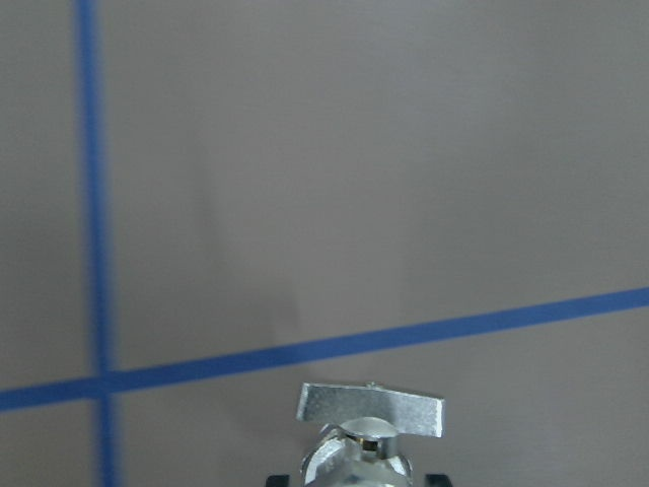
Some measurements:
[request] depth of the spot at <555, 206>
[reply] 24.8 cm.
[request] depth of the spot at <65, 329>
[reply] 22.0 cm.
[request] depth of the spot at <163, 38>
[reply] 23.3 cm.
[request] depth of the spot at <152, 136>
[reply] 22.9 cm.
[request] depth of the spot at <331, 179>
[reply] 23.6 cm.
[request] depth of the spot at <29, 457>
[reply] 21.3 cm.
